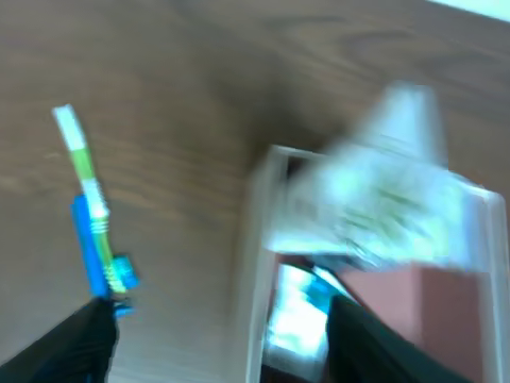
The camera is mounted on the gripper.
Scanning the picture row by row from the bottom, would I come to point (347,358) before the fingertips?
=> Yes.
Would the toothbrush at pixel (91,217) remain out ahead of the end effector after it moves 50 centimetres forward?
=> No.
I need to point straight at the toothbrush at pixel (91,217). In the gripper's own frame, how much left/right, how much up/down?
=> 11.2 centimetres to the left, 8.8 centimetres down.
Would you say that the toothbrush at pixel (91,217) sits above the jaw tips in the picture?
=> Yes.
